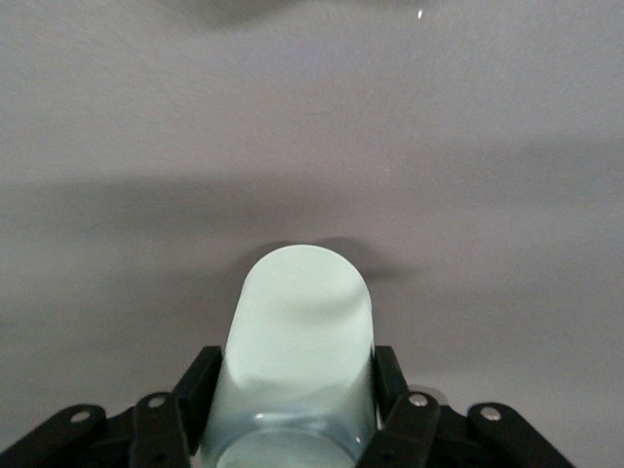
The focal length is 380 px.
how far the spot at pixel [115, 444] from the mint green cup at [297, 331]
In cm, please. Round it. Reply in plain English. Somewhere around 6 cm.
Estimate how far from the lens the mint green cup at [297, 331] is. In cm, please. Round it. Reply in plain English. I'd estimate 14 cm.
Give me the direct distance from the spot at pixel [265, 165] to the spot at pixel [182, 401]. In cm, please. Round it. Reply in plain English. 12 cm
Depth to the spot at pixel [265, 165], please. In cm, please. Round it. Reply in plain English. It's 19 cm away.
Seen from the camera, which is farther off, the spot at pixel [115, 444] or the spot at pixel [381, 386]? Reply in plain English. The farther one is the spot at pixel [381, 386].
